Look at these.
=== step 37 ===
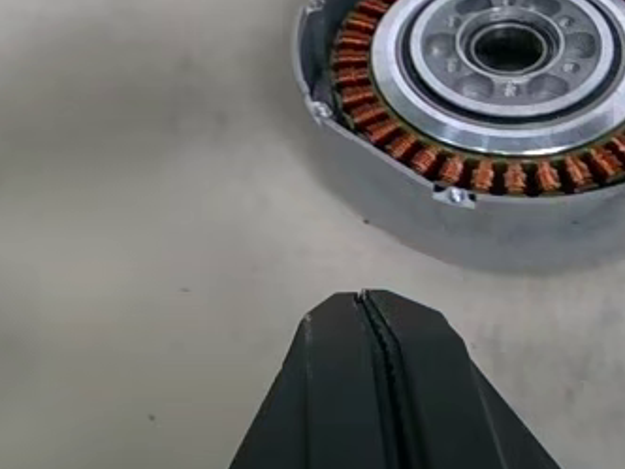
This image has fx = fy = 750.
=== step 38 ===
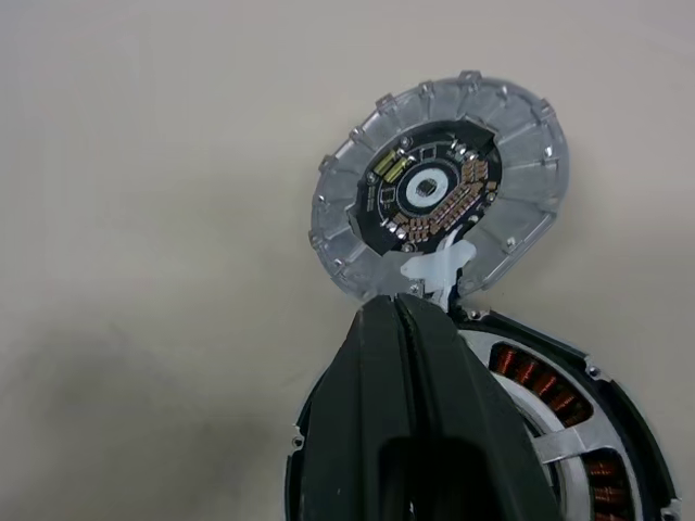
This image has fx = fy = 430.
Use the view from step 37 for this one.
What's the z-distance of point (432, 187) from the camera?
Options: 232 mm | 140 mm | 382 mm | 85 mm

140 mm

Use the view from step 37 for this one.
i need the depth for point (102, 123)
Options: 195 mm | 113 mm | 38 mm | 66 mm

195 mm

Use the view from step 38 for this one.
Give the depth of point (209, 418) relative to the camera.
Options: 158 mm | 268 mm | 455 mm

158 mm

